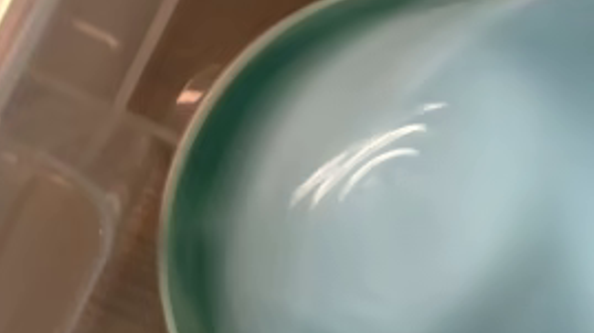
the surface at (493, 318) z-depth: 14.9 cm
the surface at (157, 62) distance from the surface at (511, 252): 11.6 cm
the surface at (138, 106) camera range: 21.0 cm
Euclidean the surface at (138, 106)–the surface at (252, 31): 4.1 cm
sensor-to-surface at (157, 62) distance: 21.0 cm
depth of the surface at (252, 31): 21.5 cm
